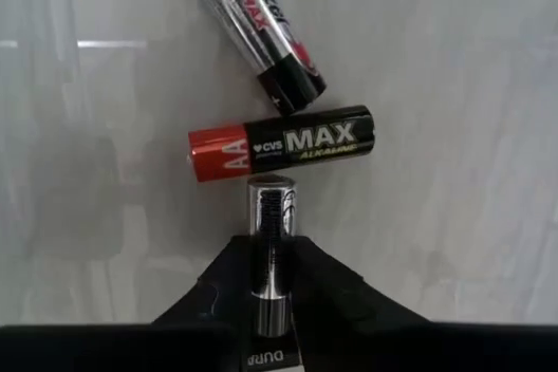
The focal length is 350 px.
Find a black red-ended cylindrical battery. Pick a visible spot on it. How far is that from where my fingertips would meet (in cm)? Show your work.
Where the fingertips would meet: at (266, 251), depth: about 10.9 cm
Black red-ended cylindrical battery: at (274, 144), depth: about 8.8 cm
Forward = object depth - fingertip depth = 8.8 - 10.9 = -2.1 cm
Right of the fingertips: about 0.0 cm
Down from the fingertips: about -3.1 cm
Distance = sqrt(forward^2 + right^2 + down^2) = sqrt((-2.1)^2 + 0.0^2 + (-3.1)^2) = 3.7 cm
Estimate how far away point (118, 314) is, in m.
0.11
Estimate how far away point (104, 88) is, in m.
0.09
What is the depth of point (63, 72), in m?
0.09
